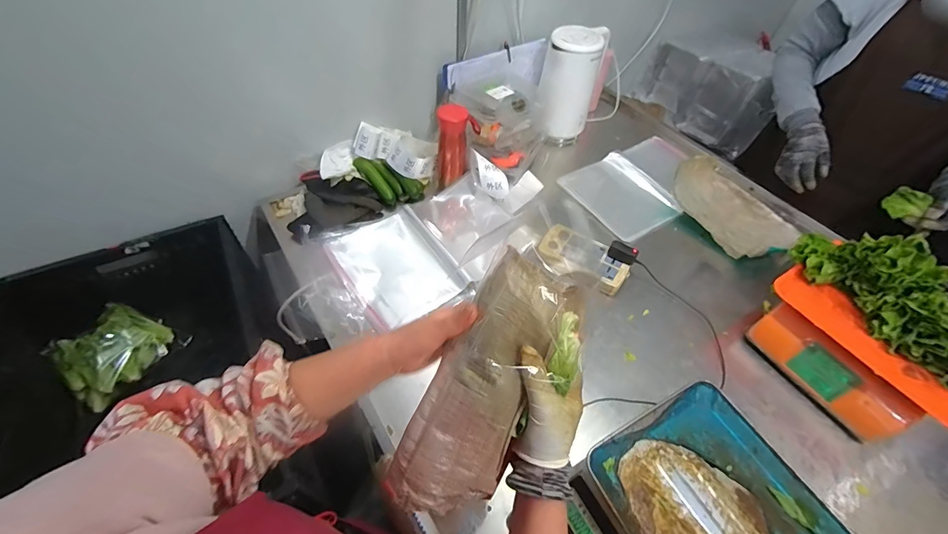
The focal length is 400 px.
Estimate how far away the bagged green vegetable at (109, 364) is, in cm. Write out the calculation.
Endpoints: (74, 395), (161, 321)
True span ≈ 22.8 cm
Apparent span = √((161 - 74)² + (395 - 321)²) = 114 px
Distance = focal length × true span / apparent span = 400 × 22.8 / 114 = 80.0 cm
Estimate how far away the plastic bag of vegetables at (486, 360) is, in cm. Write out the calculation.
Endpoints: (536, 262), (411, 511)
True span ≈ 26.3 cm
Apparent span = √((536 - 411)² + (511 - 262)²) = 279 px
Distance = focal length × true span / apparent span = 400 × 26.3 / 279 = 37.7 cm
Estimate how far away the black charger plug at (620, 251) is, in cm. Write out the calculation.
Endpoints: (609, 246), (636, 260)
True span ≈ 6.4 cm
Apparent span = √((636 - 609)² + (260 - 246)²) = 30 px
Distance = focal length × true span / apparent span = 400 × 6.4 / 30 = 85.3 cm
